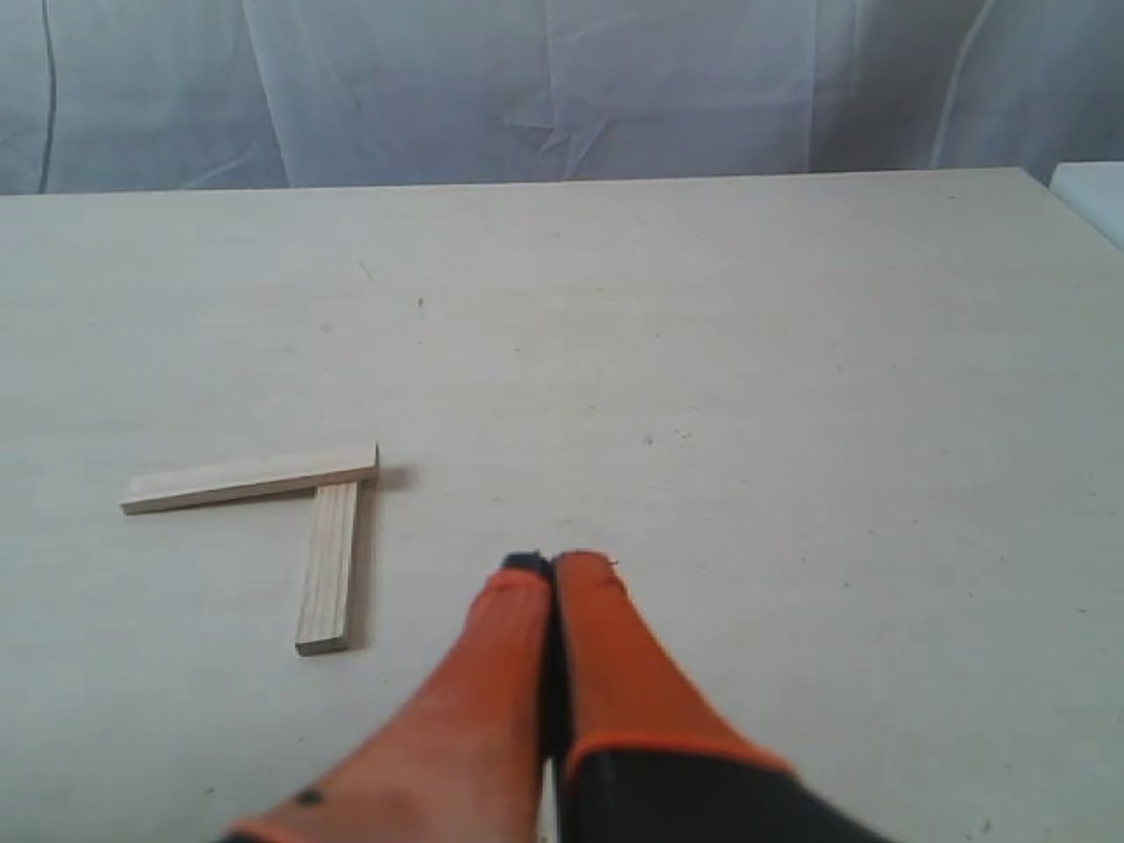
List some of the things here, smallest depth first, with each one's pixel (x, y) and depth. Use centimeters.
1. wooden stick: [324, 624], 32.5 cm
2. wooden stick: [301, 471], 38.9 cm

